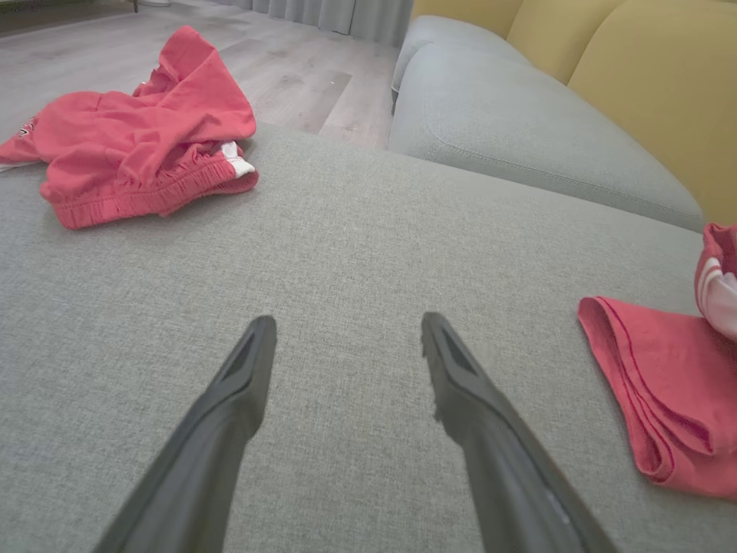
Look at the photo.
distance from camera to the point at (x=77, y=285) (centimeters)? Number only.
19.9
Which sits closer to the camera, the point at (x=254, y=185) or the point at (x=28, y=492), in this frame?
point at (x=28, y=492)
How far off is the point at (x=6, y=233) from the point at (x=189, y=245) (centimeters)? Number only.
11.5
